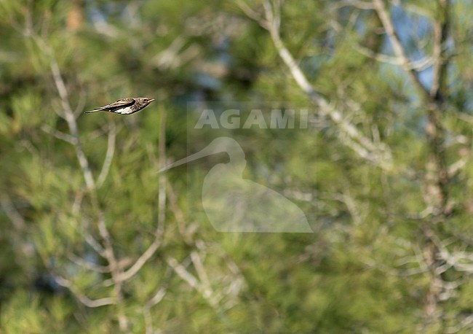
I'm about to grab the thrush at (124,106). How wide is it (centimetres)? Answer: 5
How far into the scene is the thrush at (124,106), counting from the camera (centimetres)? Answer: 382
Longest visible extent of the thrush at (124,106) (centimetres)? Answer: 23
